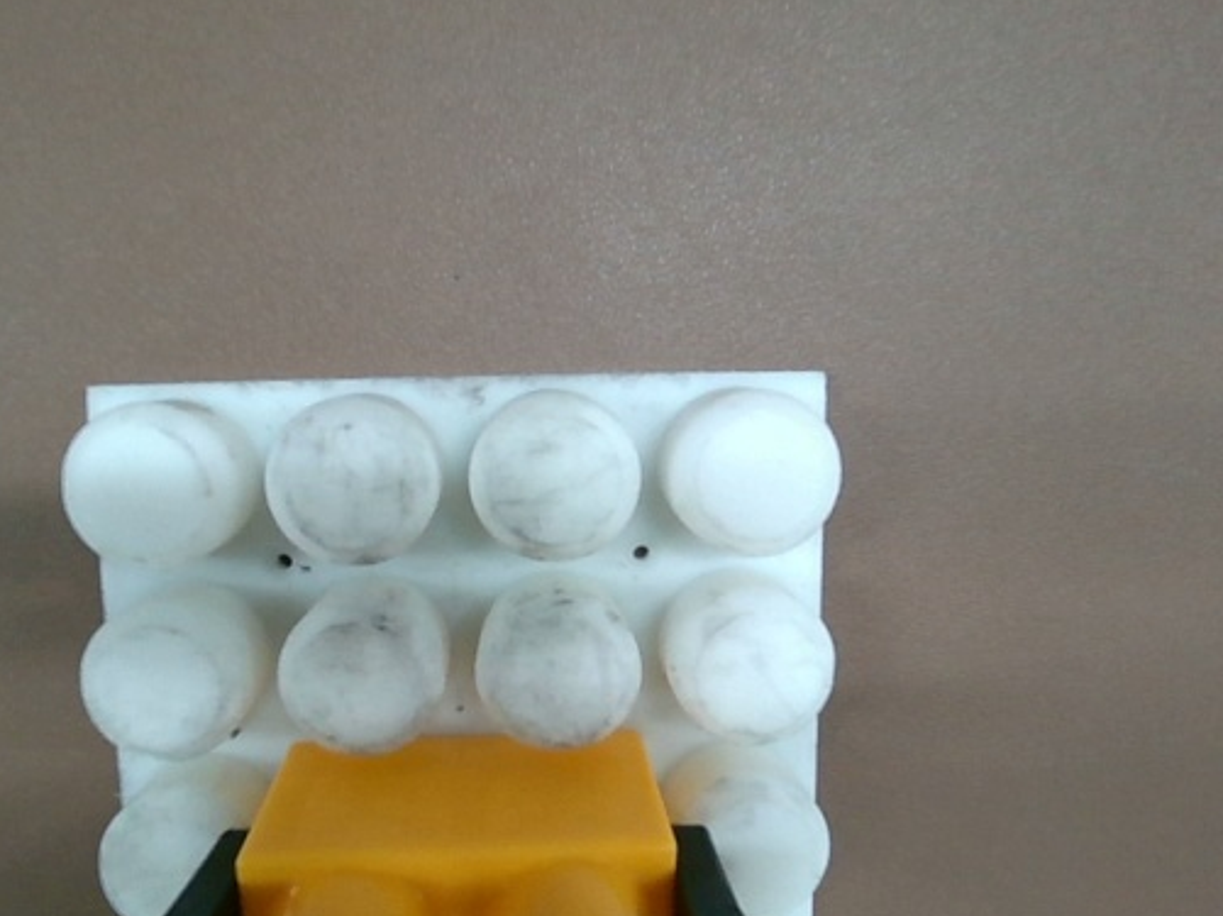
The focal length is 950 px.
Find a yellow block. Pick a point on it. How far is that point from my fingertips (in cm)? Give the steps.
Where the fingertips would meet: at (468, 866), depth: about 16.4 cm
Yellow block: at (447, 887), depth: about 13.3 cm
Forward = object depth - fingertip depth = 13.3 - 16.4 = -3.1 cm
Right of the fingertips: about -0.1 cm
Down from the fingertips: about -0.9 cm
Total distance = sqrt(forward^2 + right^2 + down^2) = sqrt((-3.1)^2 + (-0.1)^2 + (-0.9)^2) = 3.2 cm
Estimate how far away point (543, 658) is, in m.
0.15
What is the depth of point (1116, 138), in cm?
16.5
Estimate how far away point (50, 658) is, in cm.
17.8
